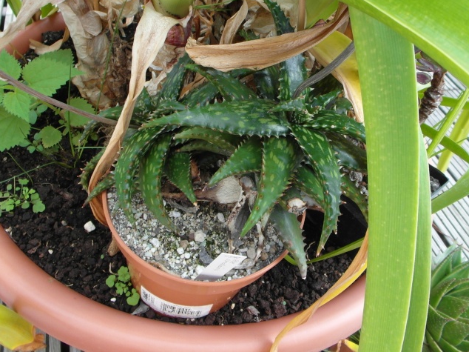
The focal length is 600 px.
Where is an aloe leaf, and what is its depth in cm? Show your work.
Location: (229, 118)
Opposite edges: (148, 123), (281, 118)
Apparent span = sqrt((281 - 148)**2 + (123 - 118)**2) = 133 px
Real span ~ 8.0 cm
Depth = focal length * real span / apparent span = 600 * 8.0 / 133 = 36.1 cm
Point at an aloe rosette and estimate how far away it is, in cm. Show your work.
Location: (246, 144)
Opposite edges: (89, 128), (364, 153)
Apparent span = sqrt((364 - 89)**2 + (153 - 128)**2) = 276 px
Real span ~ 17.5 cm
Depth = focal length * real span / apparent span = 600 * 17.5 / 276 = 38.0 cm
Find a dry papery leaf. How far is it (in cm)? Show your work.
Location: (140, 64)
Opposite edges: (93, 213), (160, 13)
Apparent span = sqrt((160 - 93)**2 + (213 - 13)**2) = 211 px
Real span ~ 13.4 cm
Depth = focal length * real span / apparent span = 600 * 13.4 / 211 = 38.1 cm
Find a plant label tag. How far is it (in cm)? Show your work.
Location: (173, 307)
Opposite edges: (140, 297), (207, 314)
Apparent span = sqrt((207 - 140)**2 + (314 - 297)**2) = 69 px
Real span ~ 4.9 cm
Depth = focal length * real span / apparent span = 600 * 4.9 / 69 = 42.6 cm
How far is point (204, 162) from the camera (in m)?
0.437
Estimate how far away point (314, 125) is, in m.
0.367
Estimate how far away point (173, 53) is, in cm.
44.1
